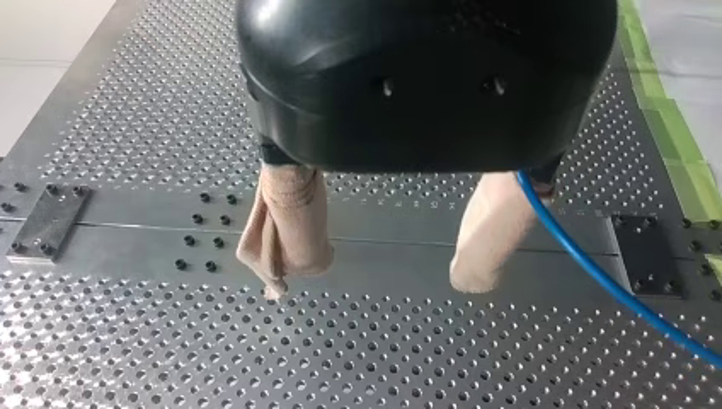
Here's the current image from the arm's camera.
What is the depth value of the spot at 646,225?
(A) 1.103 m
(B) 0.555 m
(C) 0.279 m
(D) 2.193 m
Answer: B
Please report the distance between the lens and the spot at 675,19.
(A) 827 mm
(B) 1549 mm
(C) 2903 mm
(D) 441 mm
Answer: A
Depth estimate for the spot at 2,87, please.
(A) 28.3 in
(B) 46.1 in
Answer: A
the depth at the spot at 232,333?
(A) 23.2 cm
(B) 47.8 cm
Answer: B
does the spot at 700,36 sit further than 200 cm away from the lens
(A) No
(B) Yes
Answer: A
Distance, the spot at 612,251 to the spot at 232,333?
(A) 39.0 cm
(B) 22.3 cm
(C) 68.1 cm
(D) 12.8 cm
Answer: A
